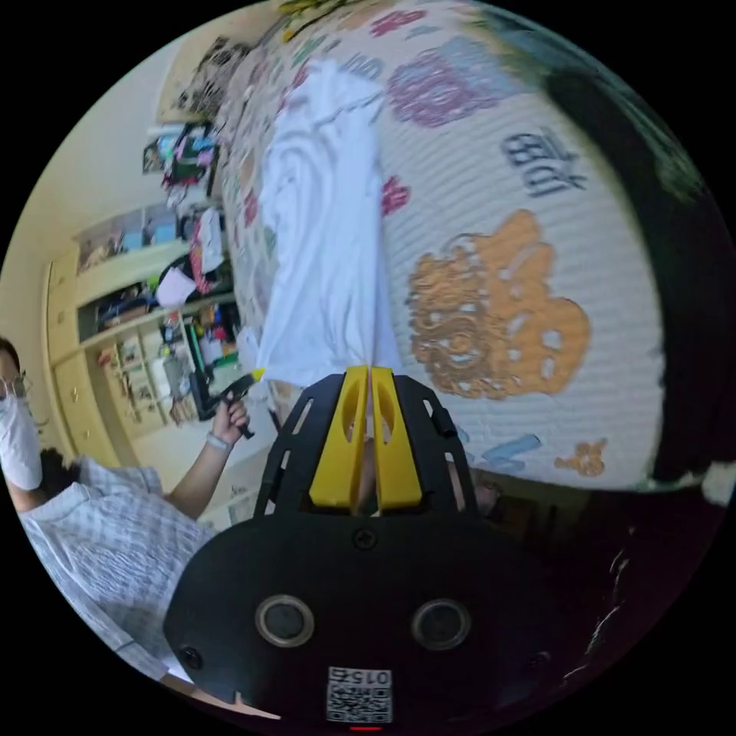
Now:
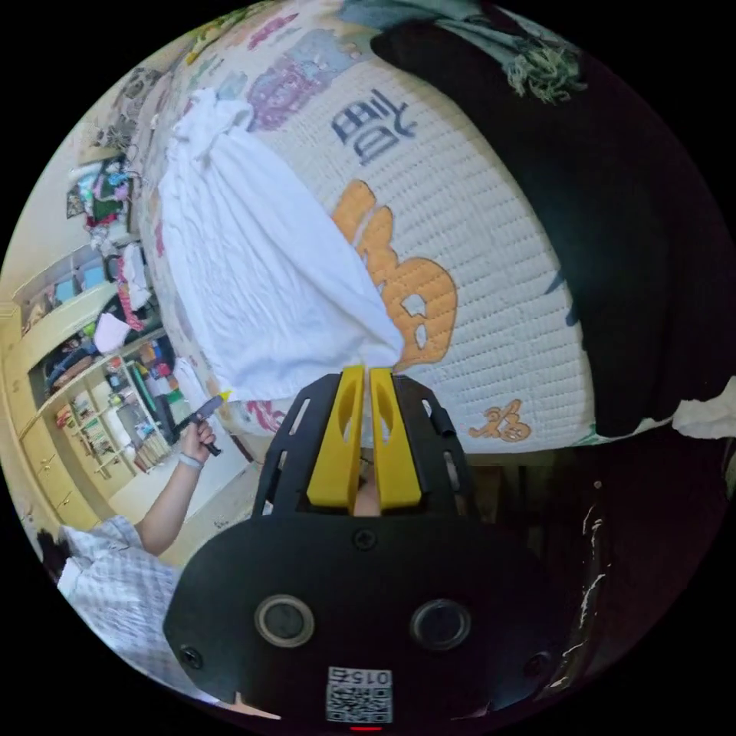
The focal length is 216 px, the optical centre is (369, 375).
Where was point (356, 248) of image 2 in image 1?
[510, 273]
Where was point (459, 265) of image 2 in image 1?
[599, 315]
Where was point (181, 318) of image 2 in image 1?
[259, 289]
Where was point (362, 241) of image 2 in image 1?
[519, 269]
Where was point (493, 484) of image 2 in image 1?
[522, 519]
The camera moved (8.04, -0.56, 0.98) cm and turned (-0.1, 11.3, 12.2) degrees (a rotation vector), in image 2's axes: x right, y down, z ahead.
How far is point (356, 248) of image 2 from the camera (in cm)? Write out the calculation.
Same point in image 1: (510, 273)
Lens distortion: too large to triangulate
Estimated depth ~ 16.0 cm
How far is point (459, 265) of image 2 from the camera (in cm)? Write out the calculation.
Same point in image 1: (599, 315)
Lens distortion: too large to triangulate
Estimated depth ~ 13.3 cm
